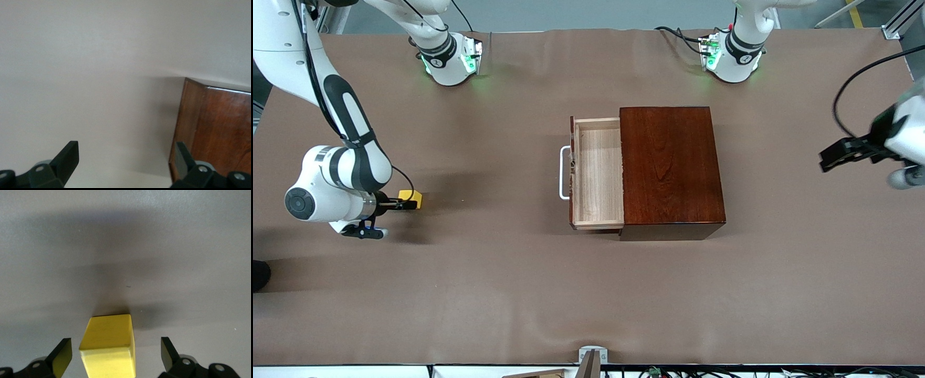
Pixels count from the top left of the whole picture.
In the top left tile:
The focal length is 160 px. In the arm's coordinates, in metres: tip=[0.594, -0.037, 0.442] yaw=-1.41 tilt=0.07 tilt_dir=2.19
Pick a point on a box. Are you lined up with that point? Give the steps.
Box: pixel (225, 133)
Spot straight below the gripper: (142, 90)
Gap right in the image ≈ 0.207 m
Gap up in the image ≈ -0.078 m
Image right, in the arm's axes = (cos(yaw), sin(yaw)) = (cos(-1.41), sin(-1.41)) = (0.160, -0.987)
Image up, in the arm's axes = (-sin(yaw), cos(yaw)) = (0.987, 0.160)
Move = gap right × image right + gap up × image up = 0.207 × (0.160, -0.987) + (-0.078) × (0.987, 0.160) = (-0.044, -0.217) m
New position = tip + move = (0.594, -0.037) + (-0.044, -0.217) = (0.550, -0.254) m
Length of the move = √((-0.044)² + (-0.217)²) = 0.221 m
Lined up (within 0.02 m)? 0.221 ≥ 0.02, so no
